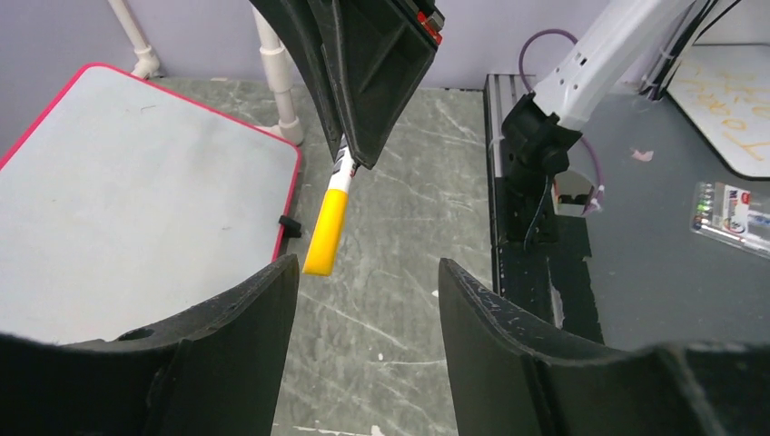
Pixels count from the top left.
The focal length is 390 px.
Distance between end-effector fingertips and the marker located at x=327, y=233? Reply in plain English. The Euclidean distance from the gripper fingertips to the marker located at x=327, y=233 is 0.029 metres.
